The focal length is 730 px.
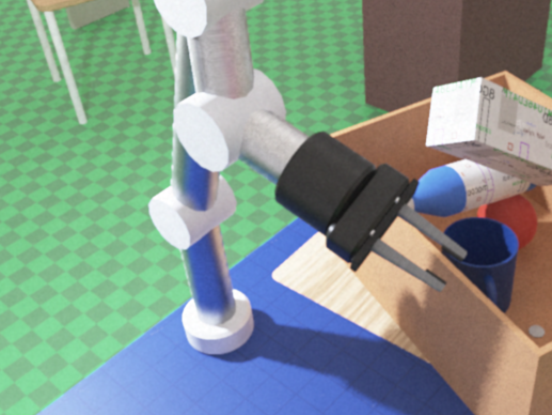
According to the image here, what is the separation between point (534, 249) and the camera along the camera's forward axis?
0.947m

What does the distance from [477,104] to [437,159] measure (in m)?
0.287

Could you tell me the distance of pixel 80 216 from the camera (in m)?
2.253

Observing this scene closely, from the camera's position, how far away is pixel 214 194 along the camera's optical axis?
0.745 meters

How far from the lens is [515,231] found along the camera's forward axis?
90.0cm

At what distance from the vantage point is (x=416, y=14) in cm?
220.9

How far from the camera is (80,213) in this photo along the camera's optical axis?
2265 mm

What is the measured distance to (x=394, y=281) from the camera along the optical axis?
84.0 centimetres

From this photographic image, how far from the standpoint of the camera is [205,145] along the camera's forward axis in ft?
1.918

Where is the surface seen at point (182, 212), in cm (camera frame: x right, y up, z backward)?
(-9.4, -0.5, -74.2)

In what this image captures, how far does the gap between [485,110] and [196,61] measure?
323mm

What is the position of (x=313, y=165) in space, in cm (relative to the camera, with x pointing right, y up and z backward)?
(2.8, 3.2, -54.6)

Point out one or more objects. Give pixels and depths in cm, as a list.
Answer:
- bottle [463, 188]: 84.9 cm
- box [509, 134]: 75.5 cm
